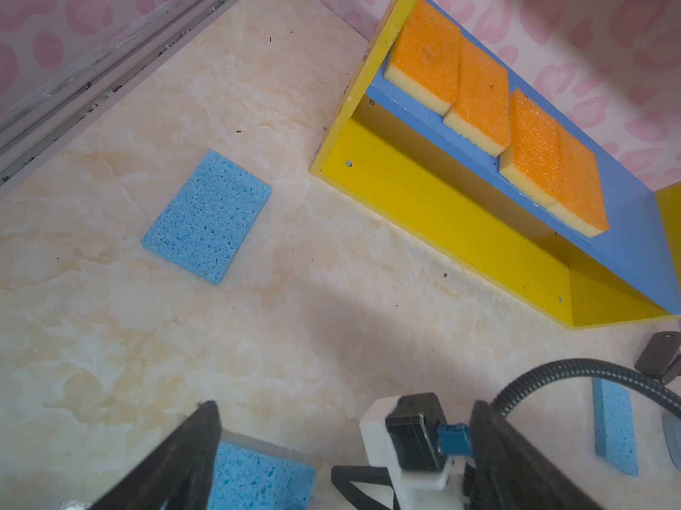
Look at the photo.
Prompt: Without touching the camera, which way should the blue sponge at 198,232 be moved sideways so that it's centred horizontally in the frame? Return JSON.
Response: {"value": "right"}

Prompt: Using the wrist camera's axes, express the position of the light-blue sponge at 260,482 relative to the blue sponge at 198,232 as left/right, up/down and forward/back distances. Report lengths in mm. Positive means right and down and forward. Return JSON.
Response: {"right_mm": 73, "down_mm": 198, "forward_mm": -42}

